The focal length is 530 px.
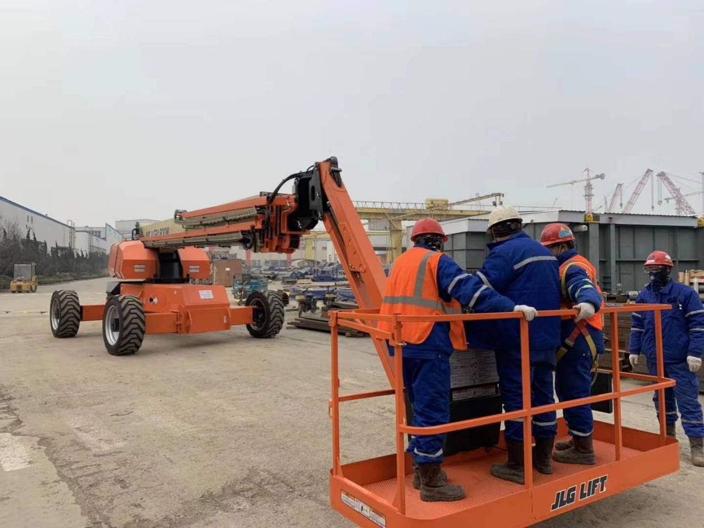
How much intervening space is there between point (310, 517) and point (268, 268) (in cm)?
6749

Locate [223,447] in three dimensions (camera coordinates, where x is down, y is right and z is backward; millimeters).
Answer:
(1876, -1319, -5398)

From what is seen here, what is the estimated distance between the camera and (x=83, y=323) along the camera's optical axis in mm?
17203

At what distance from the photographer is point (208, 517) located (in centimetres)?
392

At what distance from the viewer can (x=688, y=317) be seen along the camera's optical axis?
5.06 meters

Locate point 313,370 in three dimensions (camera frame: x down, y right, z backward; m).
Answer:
(1.86, -0.68, -9.24)

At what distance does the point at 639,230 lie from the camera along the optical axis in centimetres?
1336

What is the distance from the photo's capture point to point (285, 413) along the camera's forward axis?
21.6 feet

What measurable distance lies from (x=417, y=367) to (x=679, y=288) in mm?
3330

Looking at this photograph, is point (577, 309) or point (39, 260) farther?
point (39, 260)

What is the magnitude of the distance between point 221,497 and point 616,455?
10.0 ft

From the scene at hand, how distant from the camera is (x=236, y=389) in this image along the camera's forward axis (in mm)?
7883

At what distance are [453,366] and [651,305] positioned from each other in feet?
5.88

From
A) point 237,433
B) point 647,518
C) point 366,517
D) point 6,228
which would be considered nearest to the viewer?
point 366,517

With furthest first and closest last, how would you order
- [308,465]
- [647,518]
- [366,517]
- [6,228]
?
[6,228] > [308,465] > [647,518] > [366,517]

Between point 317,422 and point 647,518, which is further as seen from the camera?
point 317,422

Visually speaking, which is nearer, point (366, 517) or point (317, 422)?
point (366, 517)

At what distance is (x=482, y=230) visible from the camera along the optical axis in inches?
553

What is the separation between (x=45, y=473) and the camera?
4.73 m

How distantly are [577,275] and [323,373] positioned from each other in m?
5.83

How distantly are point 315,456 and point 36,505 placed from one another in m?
2.34

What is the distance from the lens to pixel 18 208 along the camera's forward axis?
52.9 metres

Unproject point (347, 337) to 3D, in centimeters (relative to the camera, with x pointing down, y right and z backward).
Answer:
(191, -12, -1370)
